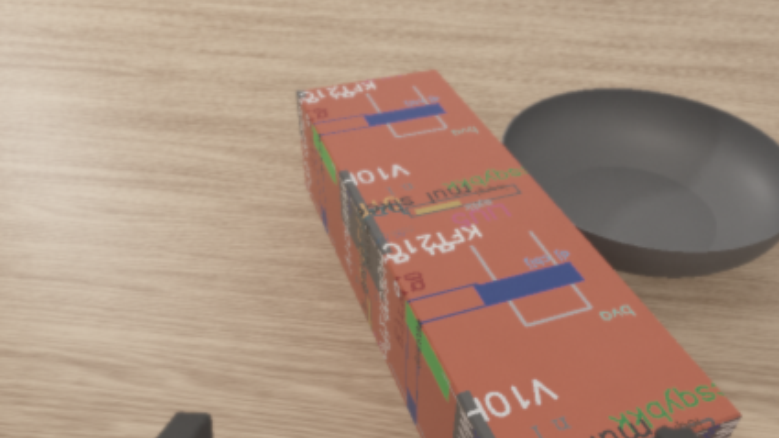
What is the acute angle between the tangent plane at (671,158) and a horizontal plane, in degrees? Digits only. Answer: 30
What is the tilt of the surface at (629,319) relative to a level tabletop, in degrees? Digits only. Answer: 0
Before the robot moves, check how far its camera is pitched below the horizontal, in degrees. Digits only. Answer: 38
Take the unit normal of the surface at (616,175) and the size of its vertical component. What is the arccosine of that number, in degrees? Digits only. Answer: 1
